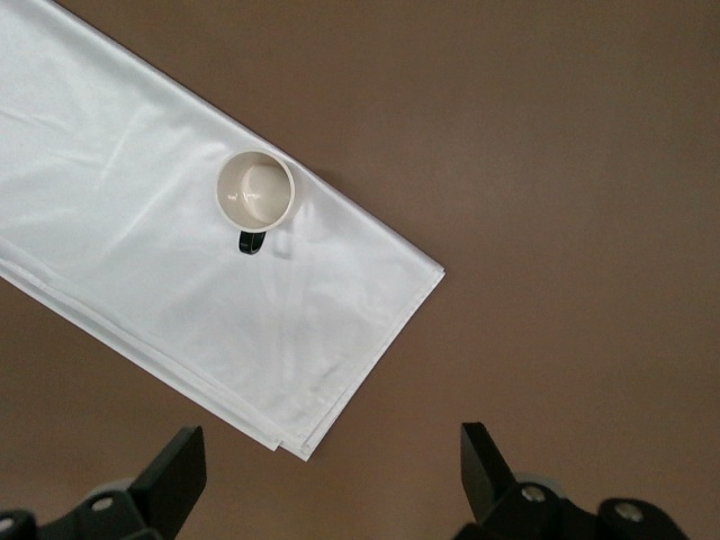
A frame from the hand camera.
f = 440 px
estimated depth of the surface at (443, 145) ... 55.9 cm
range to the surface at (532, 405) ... 59.9 cm
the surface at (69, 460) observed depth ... 63.5 cm
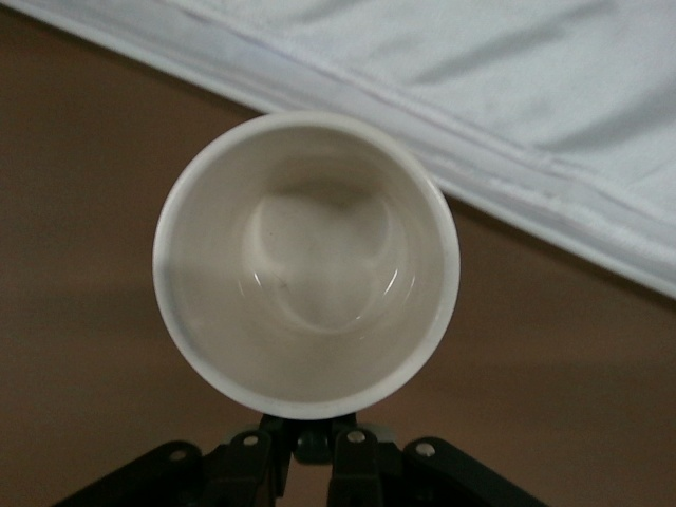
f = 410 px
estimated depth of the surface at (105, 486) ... 9.6 cm
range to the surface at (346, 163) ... 15.8 cm
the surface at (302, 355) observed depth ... 16.4 cm
